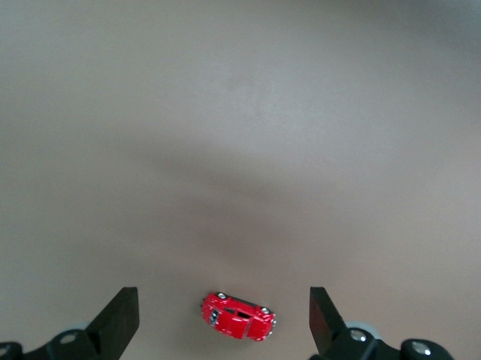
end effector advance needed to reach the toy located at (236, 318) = 22.4 cm
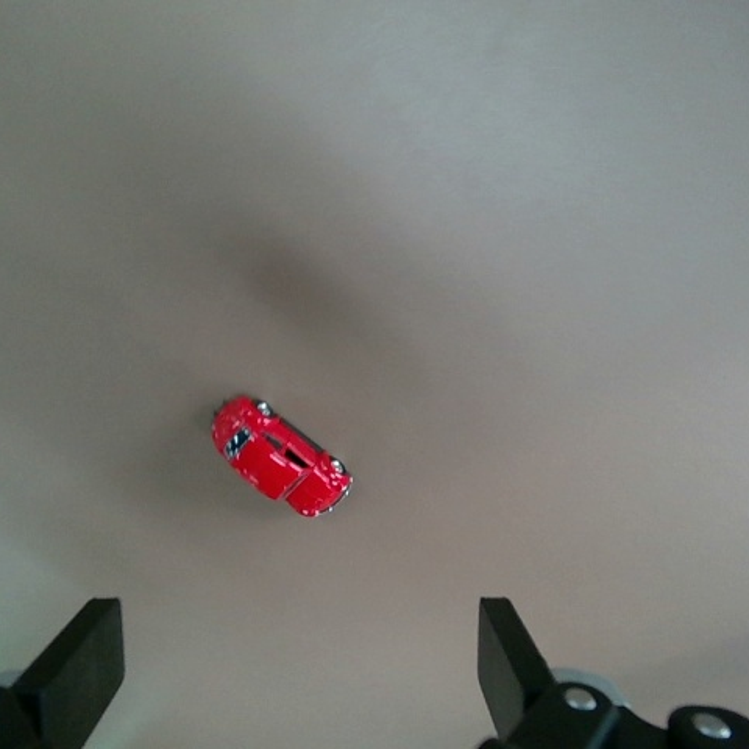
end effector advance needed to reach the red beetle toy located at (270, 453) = 24.5 cm
